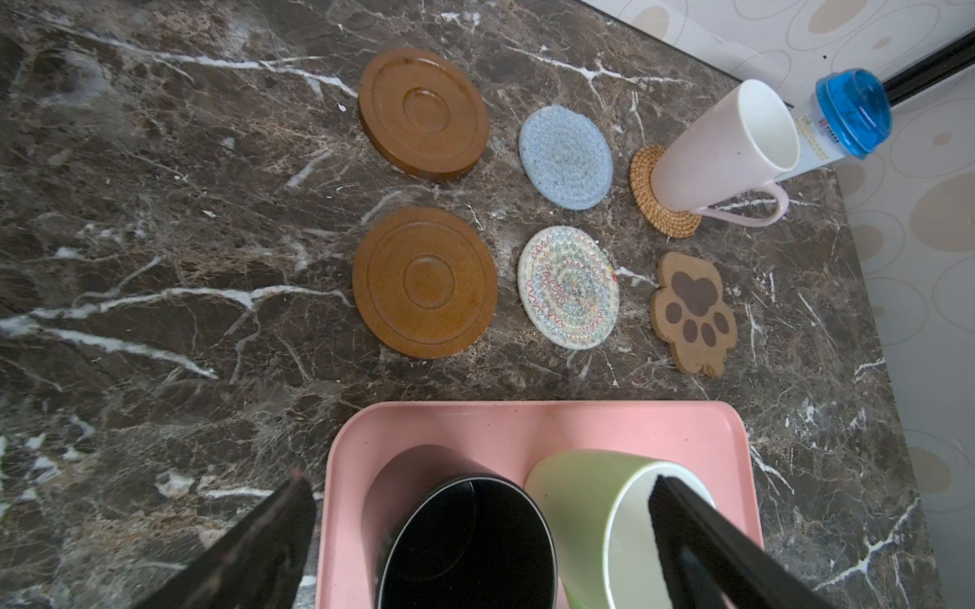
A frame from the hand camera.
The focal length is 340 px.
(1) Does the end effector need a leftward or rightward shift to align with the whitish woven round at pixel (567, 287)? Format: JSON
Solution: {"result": "right"}
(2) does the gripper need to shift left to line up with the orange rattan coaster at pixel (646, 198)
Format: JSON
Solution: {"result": false}
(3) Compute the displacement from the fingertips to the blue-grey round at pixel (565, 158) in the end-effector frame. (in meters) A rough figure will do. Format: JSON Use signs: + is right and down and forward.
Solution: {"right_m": 0.08, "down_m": -0.06, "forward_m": 0.30}
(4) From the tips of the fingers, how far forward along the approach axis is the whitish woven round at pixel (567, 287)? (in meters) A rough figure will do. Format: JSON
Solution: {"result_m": 0.21}
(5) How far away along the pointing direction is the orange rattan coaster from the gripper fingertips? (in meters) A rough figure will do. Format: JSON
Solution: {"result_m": 0.32}
